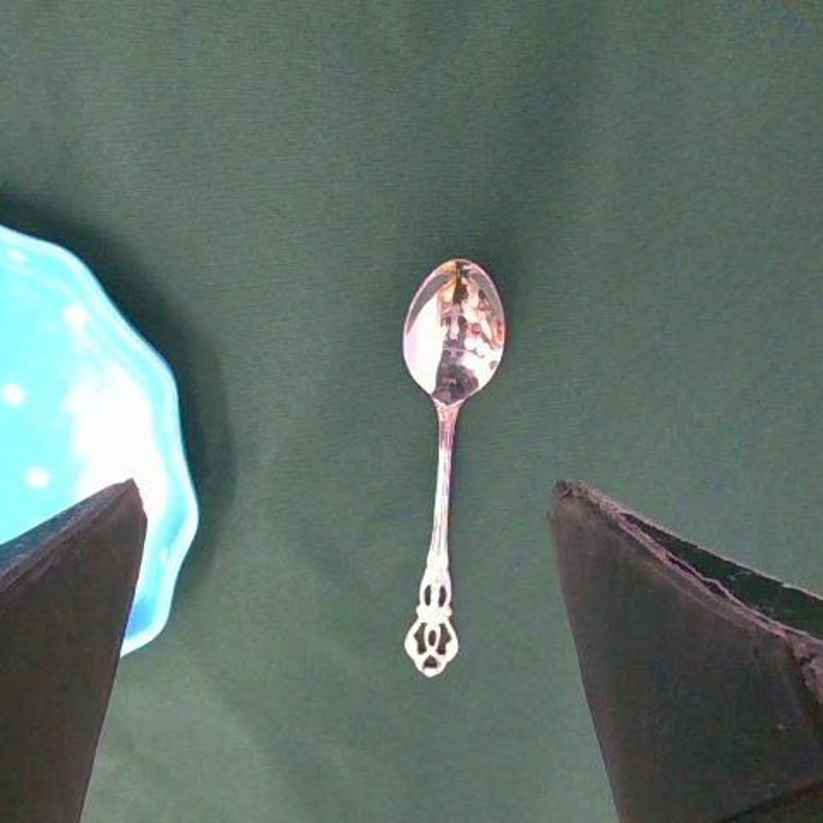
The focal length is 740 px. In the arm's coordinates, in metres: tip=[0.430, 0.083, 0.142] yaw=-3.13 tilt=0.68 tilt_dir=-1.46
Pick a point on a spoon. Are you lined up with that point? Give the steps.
Spoon: pixel (455, 330)
Where the gripper would land, going straight down: (378, 389)
Gap right in the image ≈ 0.026 m
Gap up in the image ≈ 0.025 m
Image right, in the arm's axes = (cos(yaw), sin(yaw)) = (cos(-3.13), sin(-3.13)) = (-1.000, -0.012)
Image up, in the arm's axes = (-sin(yaw), cos(yaw)) = (0.012, -1.000)
Move = gap right × image right + gap up × image up = 0.026 × (-1.000, -0.012) + 0.025 × (0.012, -1.000) = (-0.026, -0.025) m
Target = tip + move = (0.430, 0.083) + (-0.026, -0.025) = (0.404, 0.058) m
Length of the move = √((-0.026)² + (-0.025)²) = 0.036 m
Lined up (within 0.02 m)? 0.036 ≥ 0.02, so no
